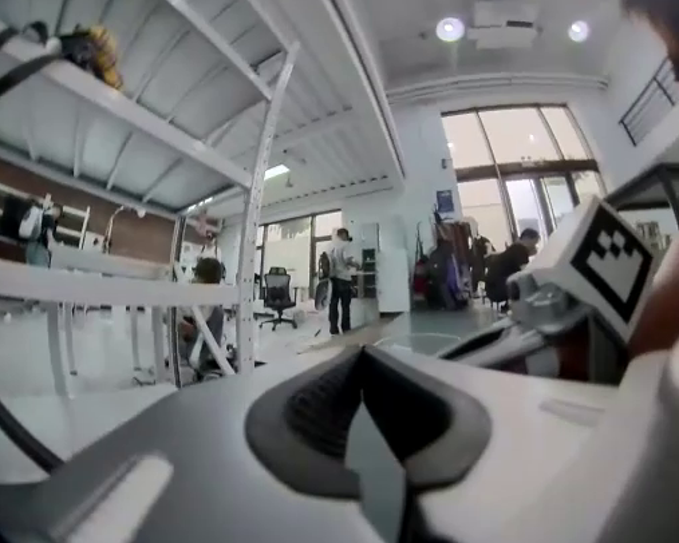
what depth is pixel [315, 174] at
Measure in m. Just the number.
3.7
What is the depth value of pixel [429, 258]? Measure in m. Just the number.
2.9
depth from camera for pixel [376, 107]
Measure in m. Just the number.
2.0
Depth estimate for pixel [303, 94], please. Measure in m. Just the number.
1.9
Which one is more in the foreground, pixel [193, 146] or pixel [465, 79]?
pixel [193, 146]
